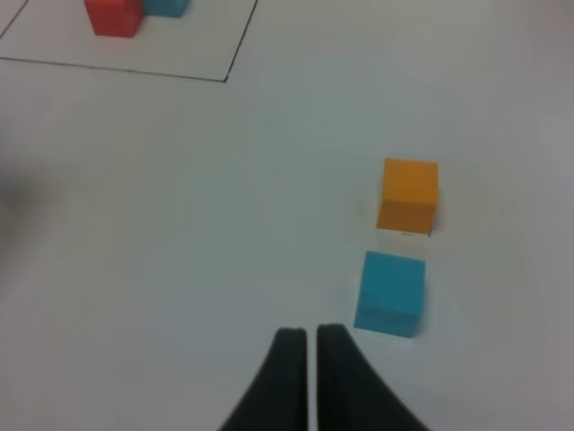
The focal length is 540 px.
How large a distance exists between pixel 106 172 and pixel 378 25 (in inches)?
12.55

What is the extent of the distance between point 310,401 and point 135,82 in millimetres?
470

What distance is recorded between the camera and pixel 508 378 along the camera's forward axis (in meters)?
0.354

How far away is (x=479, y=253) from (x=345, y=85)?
207 mm

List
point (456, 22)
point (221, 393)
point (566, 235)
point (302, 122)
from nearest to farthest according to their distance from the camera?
point (221, 393)
point (566, 235)
point (302, 122)
point (456, 22)

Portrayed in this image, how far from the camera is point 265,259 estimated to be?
0.407 meters

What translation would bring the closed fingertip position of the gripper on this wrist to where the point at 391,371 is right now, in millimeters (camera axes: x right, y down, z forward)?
(65, 70, 238)

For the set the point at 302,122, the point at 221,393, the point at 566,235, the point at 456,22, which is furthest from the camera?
the point at 456,22

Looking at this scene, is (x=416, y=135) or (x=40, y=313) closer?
(x=40, y=313)

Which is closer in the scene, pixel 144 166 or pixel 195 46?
pixel 144 166

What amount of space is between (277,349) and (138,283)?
1.025 ft

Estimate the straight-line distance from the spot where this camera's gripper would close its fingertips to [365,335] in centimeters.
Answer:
26.3

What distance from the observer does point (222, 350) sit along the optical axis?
14.41 inches

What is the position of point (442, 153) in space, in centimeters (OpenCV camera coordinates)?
(13.6, -5.6, 46.8)

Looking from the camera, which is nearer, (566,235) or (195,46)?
(566,235)

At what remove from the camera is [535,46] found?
1.806 feet

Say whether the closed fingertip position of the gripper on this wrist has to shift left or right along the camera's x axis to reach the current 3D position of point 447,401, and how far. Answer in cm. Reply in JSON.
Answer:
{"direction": "right", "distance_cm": 9.8}

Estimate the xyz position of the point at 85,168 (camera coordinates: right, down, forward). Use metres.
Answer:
(-0.168, -0.043, 0.460)

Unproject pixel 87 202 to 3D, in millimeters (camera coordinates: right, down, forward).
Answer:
(-159, -13, 439)

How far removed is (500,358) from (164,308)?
232 millimetres

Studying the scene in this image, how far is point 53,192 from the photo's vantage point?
445 millimetres

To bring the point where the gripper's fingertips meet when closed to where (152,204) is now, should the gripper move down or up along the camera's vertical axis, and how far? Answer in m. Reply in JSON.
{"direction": "up", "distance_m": 0.042}

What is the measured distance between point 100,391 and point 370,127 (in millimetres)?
306

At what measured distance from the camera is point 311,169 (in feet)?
1.503

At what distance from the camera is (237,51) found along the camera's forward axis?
1.792 feet

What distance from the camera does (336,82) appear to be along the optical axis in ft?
1.711

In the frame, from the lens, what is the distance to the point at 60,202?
439 mm
